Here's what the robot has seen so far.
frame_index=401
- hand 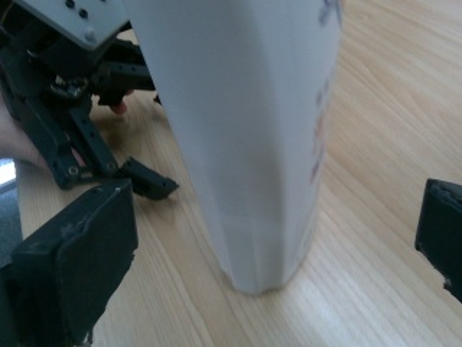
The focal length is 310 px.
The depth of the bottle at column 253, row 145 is 98 mm.
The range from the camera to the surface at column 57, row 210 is 248 mm.
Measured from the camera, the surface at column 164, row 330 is 183 mm away.
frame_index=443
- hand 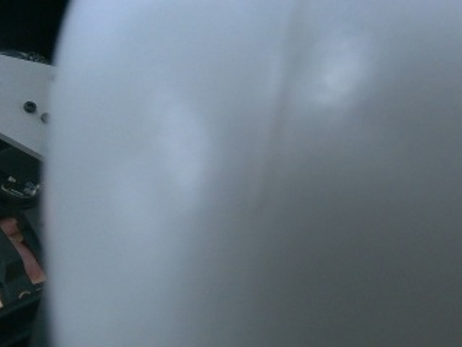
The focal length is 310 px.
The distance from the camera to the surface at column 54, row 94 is 140 mm.
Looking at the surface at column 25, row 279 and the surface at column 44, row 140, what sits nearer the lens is the surface at column 44, row 140.
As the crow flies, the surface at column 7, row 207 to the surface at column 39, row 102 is 61 mm.
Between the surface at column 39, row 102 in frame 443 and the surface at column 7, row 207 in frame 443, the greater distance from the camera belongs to the surface at column 7, row 207 in frame 443.
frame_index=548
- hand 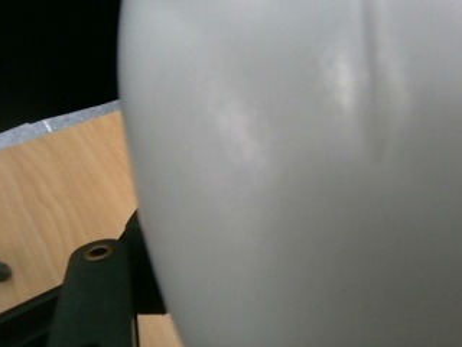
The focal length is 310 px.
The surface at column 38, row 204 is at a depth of 394 mm.
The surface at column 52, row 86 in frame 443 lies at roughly 139 mm from the camera.
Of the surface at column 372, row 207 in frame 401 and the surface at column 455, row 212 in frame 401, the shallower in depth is the surface at column 455, row 212 in frame 401.
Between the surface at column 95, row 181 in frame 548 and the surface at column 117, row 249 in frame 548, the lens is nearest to the surface at column 117, row 249 in frame 548.
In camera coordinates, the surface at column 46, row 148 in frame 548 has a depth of 462 mm.
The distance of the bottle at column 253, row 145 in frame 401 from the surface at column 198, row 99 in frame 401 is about 22 mm.
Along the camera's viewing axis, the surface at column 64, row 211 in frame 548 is 387 mm out.
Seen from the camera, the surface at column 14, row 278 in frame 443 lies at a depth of 154 mm.
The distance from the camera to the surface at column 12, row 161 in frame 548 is 443 mm.
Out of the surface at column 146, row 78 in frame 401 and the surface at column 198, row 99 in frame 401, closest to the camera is the surface at column 198, row 99 in frame 401.
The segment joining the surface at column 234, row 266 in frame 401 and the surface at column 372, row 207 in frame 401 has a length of 109 mm.
